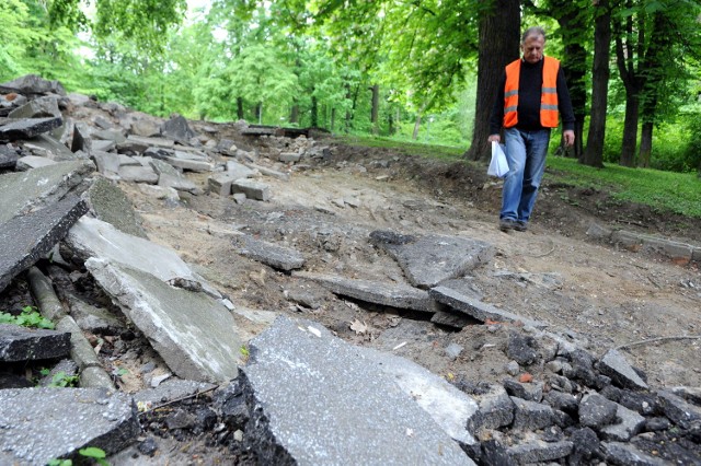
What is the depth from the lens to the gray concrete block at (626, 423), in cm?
202.7
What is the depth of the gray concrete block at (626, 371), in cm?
243.9
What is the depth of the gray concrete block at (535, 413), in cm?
207.8
